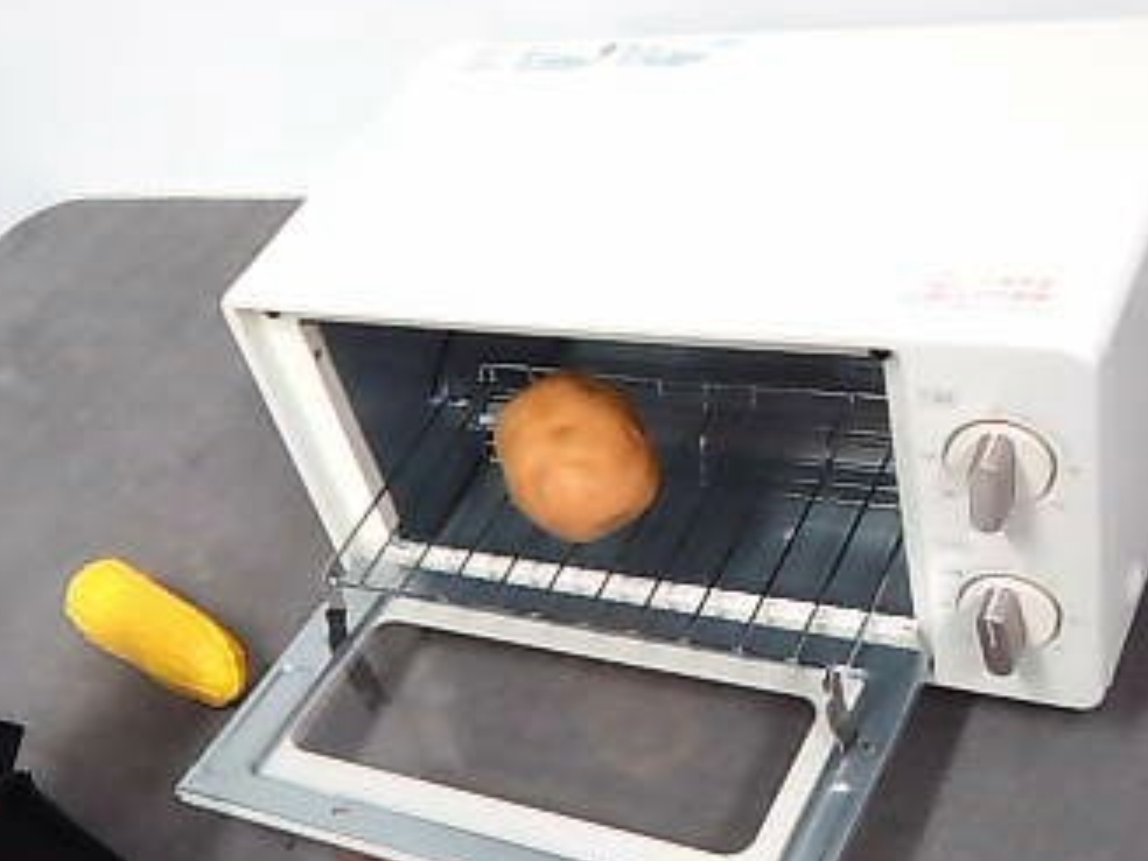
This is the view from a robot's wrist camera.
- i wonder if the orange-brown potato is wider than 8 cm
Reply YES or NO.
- NO.
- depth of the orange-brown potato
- From where the picture was taken, the orange-brown potato is about 64.6 cm away.
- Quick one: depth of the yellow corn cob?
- Relative to the camera, the yellow corn cob sits at a depth of 81.9 cm.
